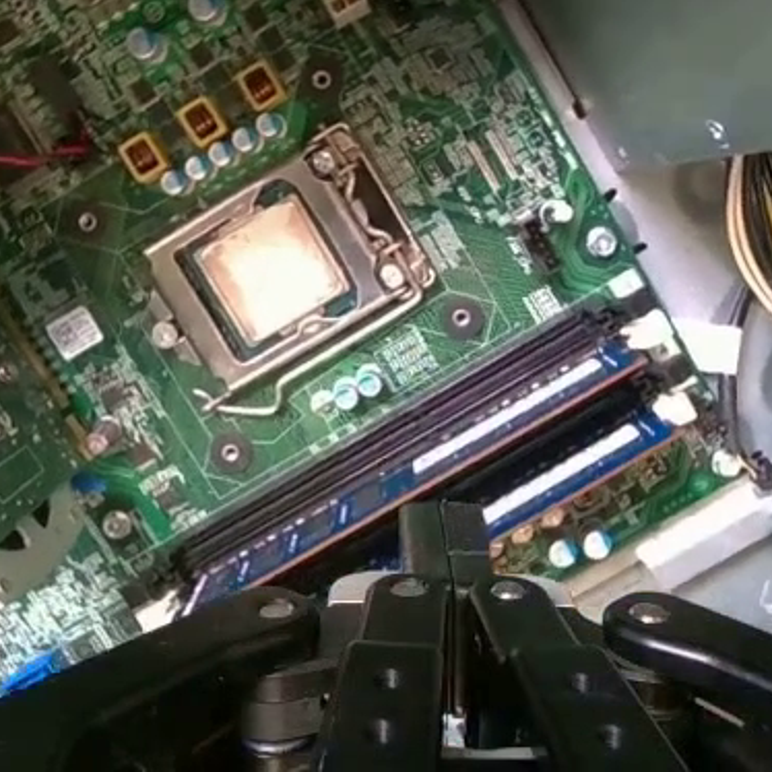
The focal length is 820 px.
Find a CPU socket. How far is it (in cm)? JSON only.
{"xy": [306, 261], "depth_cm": 21.9}
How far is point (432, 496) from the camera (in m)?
0.20
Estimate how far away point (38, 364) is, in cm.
22.3
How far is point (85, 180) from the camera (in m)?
0.22
